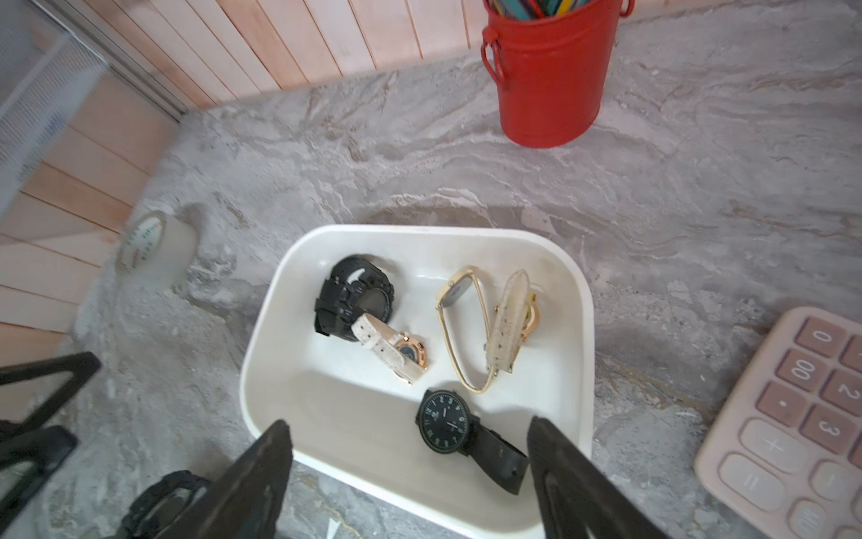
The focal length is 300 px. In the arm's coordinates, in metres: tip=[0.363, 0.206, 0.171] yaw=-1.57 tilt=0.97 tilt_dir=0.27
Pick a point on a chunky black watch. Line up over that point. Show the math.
Chunky black watch: at (453, 431)
Where the gripper would land: (486, 432)
Offset right in the image ≈ -0.026 m
Offset up in the image ≈ 0.001 m
Image right, in the arm's axes = (cos(yaw), sin(yaw)) = (cos(-1.57), sin(-1.57)) = (0.001, -1.000)
Image up, in the arm's axes = (-sin(yaw), cos(yaw)) = (1.000, 0.001)
Move = offset right × image right + offset up × image up = -0.026 × (0.001, -1.000) + 0.001 × (1.000, 0.001) = (0.001, 0.026) m
New position = tip + move = (0.363, 0.206) + (0.001, 0.026) = (0.364, 0.232) m
Distance to move = √(0.001² + 0.026²) = 0.026 m
Lined up to begin with (within 0.02 m)? 0.026 ≥ 0.02, so no
